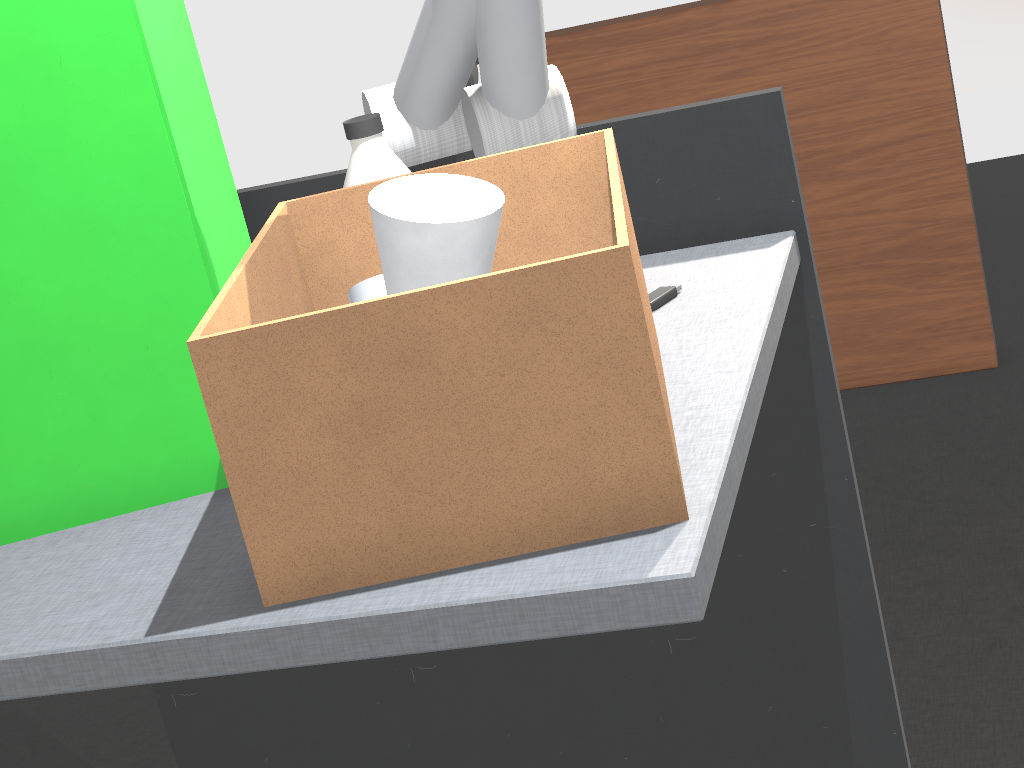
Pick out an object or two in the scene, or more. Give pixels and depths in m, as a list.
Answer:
- cup [430, 242]: 1.239 m

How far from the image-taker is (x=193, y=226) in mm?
1332

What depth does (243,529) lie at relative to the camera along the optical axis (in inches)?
44.61

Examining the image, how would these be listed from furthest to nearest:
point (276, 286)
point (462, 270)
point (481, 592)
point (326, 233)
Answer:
1. point (326, 233)
2. point (276, 286)
3. point (462, 270)
4. point (481, 592)

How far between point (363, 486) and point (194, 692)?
965 mm

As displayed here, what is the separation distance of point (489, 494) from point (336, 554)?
99 millimetres

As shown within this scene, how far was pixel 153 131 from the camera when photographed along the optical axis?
130.9cm

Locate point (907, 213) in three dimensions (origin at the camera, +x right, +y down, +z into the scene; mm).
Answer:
(788, -340, 3806)

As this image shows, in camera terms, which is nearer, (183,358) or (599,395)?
(599,395)

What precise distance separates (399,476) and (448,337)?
90 mm

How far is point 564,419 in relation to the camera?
3.634ft

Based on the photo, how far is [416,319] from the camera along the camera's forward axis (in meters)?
1.092

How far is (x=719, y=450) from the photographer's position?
1.223m

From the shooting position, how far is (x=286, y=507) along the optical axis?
3.702 ft

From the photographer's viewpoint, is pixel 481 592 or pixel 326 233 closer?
pixel 481 592

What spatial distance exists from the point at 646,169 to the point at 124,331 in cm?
56.7

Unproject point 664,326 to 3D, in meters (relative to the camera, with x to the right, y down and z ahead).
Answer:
(0.121, -0.046, 1.516)

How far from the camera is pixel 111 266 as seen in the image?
52.37 inches
